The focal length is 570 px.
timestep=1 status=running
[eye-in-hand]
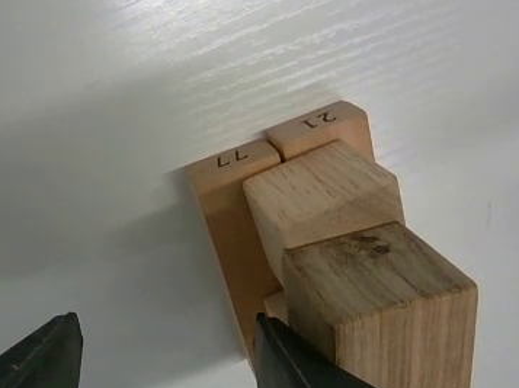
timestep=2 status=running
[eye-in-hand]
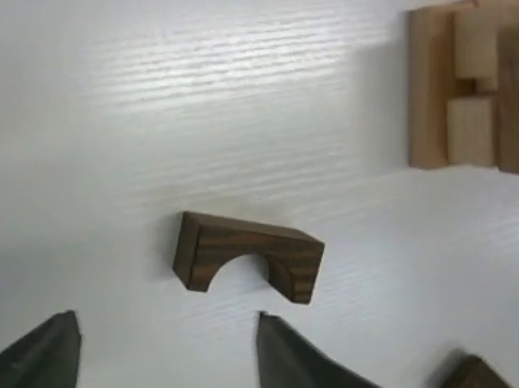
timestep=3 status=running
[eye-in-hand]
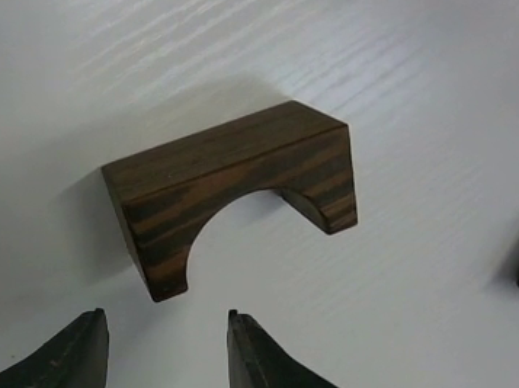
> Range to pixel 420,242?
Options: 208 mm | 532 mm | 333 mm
208 mm
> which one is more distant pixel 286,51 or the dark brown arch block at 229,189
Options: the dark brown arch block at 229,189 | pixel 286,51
pixel 286,51
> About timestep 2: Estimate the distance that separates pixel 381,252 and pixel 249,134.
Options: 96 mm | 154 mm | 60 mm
96 mm
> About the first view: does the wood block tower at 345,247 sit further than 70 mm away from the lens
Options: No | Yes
Yes
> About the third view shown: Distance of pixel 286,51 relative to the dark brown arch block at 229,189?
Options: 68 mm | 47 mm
47 mm
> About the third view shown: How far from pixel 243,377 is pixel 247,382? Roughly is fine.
8 mm
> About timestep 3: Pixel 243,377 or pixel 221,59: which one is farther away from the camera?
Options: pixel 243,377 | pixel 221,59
pixel 221,59
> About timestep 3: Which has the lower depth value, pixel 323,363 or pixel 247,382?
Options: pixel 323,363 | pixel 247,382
pixel 247,382
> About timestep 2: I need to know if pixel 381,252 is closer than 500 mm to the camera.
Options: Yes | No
Yes
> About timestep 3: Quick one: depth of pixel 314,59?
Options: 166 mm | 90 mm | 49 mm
166 mm
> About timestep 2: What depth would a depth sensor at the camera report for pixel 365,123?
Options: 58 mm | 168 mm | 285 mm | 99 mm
285 mm
